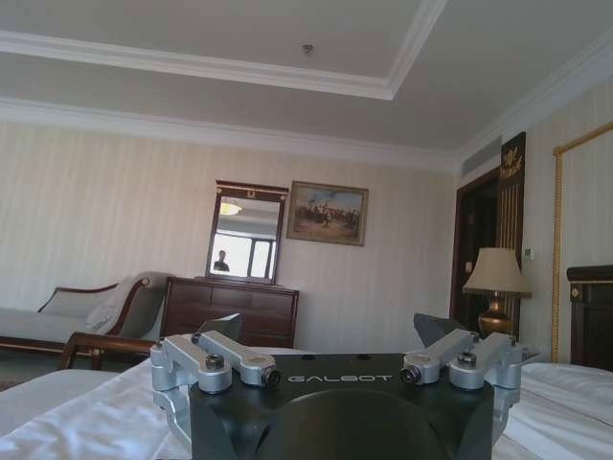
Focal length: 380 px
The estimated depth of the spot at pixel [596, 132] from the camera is 6.9 ft.
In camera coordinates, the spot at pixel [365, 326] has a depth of 12.2 ft.
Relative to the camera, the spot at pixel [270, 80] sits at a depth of 9.8 ft.
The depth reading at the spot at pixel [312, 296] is 12.3 ft.
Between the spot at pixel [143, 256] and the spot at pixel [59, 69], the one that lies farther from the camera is the spot at pixel [143, 256].
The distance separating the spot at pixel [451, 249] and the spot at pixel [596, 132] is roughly 6.3 ft.
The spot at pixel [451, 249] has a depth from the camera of 12.7 ft.
